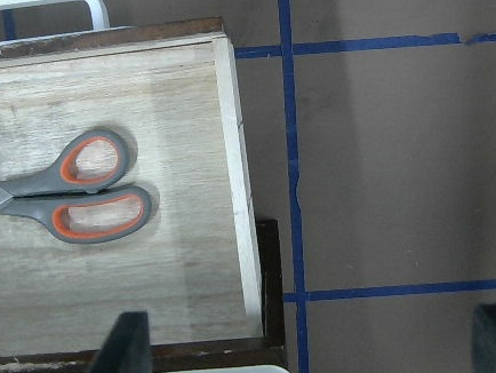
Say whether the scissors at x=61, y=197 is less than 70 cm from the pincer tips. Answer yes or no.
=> yes
